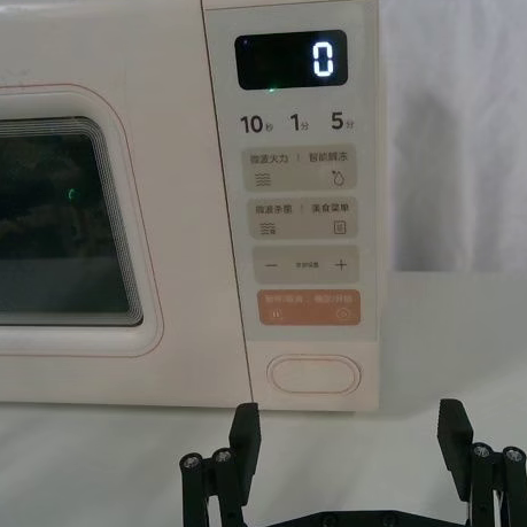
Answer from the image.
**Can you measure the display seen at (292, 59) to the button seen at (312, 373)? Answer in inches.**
7.0 in.

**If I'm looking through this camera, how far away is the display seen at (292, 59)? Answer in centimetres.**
21.0 cm.

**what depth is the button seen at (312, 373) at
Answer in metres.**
0.278 m.

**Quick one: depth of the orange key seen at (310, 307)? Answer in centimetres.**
25.9 cm.

